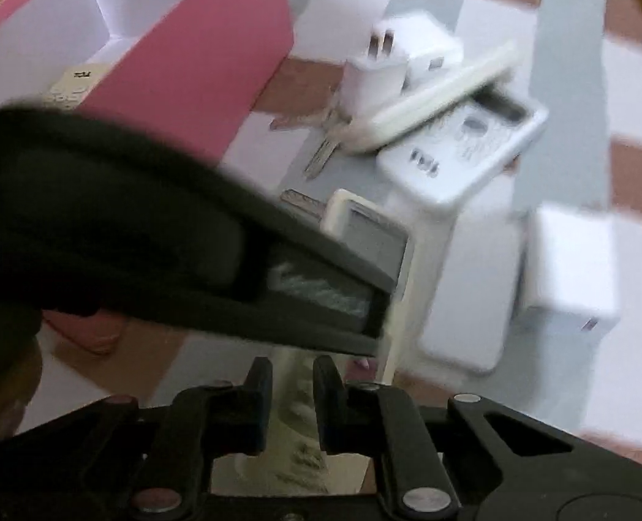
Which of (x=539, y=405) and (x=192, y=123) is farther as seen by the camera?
(x=192, y=123)

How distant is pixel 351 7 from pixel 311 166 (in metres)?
0.20

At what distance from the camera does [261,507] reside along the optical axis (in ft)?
0.18

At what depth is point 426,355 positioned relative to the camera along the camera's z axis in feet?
0.68

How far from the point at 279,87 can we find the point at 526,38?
21.8 centimetres

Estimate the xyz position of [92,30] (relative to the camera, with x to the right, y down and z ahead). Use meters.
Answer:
(-0.218, -0.226, 0.364)

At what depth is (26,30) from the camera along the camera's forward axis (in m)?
0.29

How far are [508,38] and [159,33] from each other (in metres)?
0.29

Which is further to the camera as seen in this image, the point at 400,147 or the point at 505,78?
the point at 505,78

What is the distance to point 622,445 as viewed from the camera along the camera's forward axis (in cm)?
17.1

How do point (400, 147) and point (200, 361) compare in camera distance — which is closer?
point (200, 361)

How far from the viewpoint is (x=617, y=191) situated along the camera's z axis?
0.25 metres

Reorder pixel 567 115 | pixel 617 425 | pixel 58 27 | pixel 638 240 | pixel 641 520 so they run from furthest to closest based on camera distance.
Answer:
pixel 58 27, pixel 567 115, pixel 638 240, pixel 617 425, pixel 641 520

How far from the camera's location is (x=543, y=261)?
20.0 centimetres

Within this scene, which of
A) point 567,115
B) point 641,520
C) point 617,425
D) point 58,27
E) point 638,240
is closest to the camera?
point 641,520

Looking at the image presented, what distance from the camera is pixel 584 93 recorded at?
0.966 ft

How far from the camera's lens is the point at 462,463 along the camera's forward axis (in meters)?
0.08

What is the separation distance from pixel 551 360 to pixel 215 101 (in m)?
0.23

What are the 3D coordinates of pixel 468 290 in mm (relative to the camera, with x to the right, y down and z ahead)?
(74, 15, 221)

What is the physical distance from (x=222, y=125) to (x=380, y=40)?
11.2 cm

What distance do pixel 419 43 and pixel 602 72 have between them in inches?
6.49

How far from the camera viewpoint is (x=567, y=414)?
0.606ft

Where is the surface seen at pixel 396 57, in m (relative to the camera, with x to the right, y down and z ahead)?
(0.049, -0.128, 0.267)
